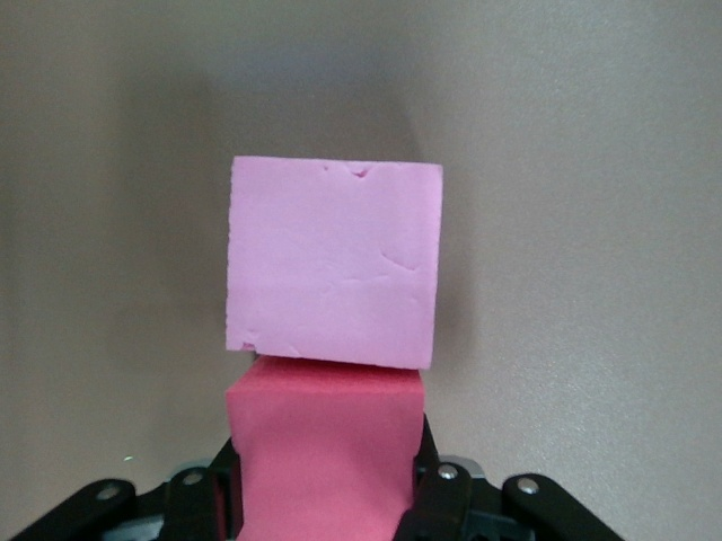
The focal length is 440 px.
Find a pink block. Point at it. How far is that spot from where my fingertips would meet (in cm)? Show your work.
Where the fingertips would meet: pixel (334, 431), depth: about 16.4 cm
Pink block: pixel (334, 239), depth: about 12.8 cm
Forward = object depth - fingertip depth = 12.8 - 16.4 = -3.6 cm
Right of the fingertips: about 0.2 cm
Down from the fingertips: about -6.9 cm
Total distance = sqrt(forward^2 + right^2 + down^2) = sqrt((-3.6)^2 + 0.2^2 + (-6.9)^2) = 7.8 cm
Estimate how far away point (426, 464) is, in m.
0.12
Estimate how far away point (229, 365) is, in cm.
20.2
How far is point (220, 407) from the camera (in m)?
0.20
